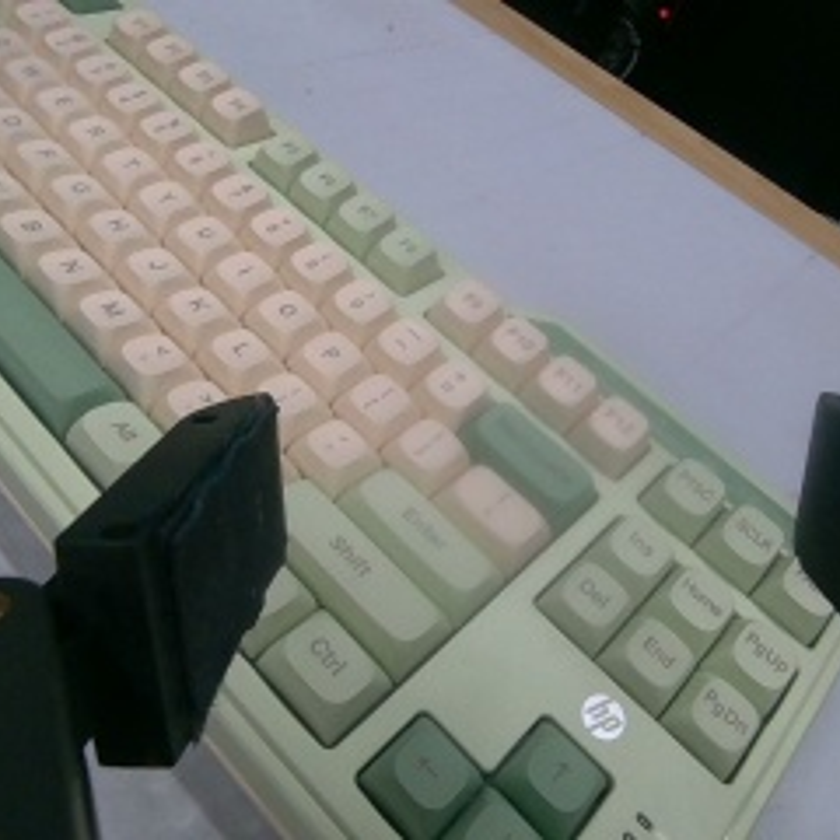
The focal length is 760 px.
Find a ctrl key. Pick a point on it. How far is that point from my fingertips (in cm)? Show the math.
Where the fingertips would meet: pixel (541, 478), depth: about 11.2 cm
Ctrl key: pixel (316, 666), depth: about 15.1 cm
Ahead = object depth - fingertip depth = 15.1 - 11.2 = 3.9 cm
Right of the fingertips: about -4.1 cm
Down from the fingertips: about 4.0 cm
Total distance = sqrt(ahead^2 + right^2 + down^2) = sqrt(3.9^2 + (-4.1)^2 + 4.0^2) = 6.9 cm
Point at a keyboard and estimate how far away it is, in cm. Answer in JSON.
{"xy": [547, 642], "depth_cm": 17.5}
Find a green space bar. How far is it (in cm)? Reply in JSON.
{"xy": [33, 348], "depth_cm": 18.0}
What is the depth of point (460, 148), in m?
0.36
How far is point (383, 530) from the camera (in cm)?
17.6
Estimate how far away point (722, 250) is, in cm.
37.6
